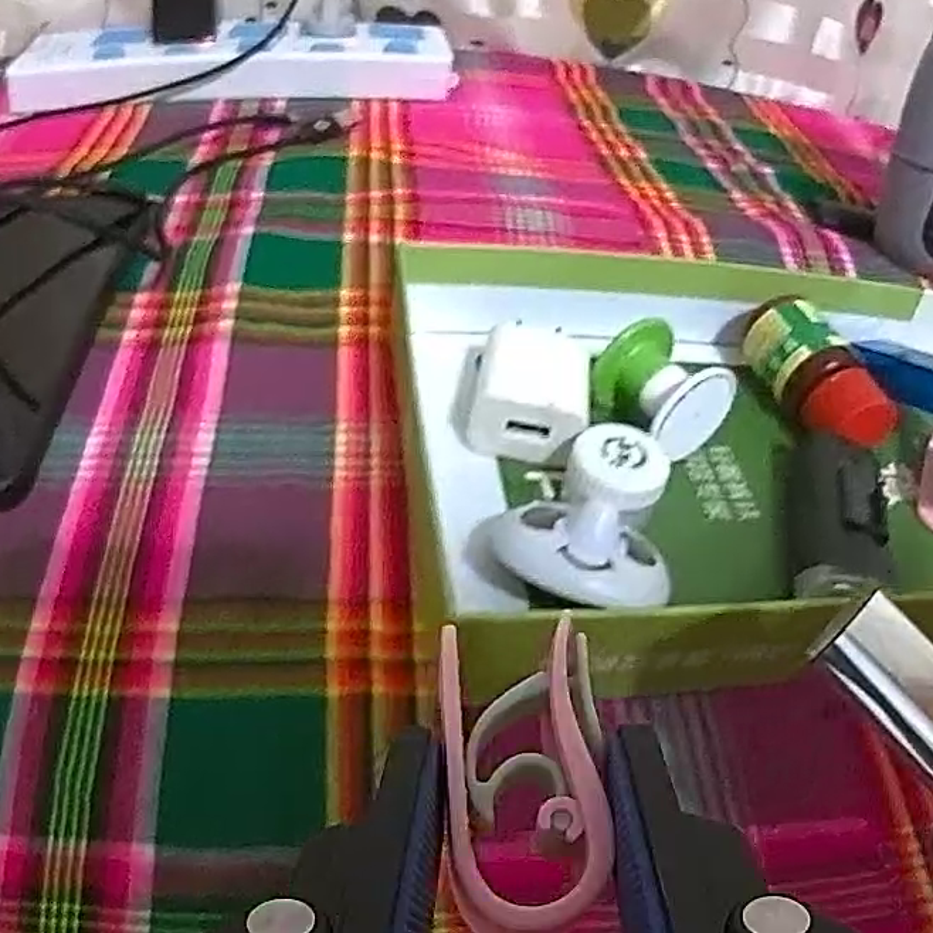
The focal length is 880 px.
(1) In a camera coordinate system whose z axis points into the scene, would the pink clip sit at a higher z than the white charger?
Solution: No
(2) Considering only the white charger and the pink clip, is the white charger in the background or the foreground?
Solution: The background
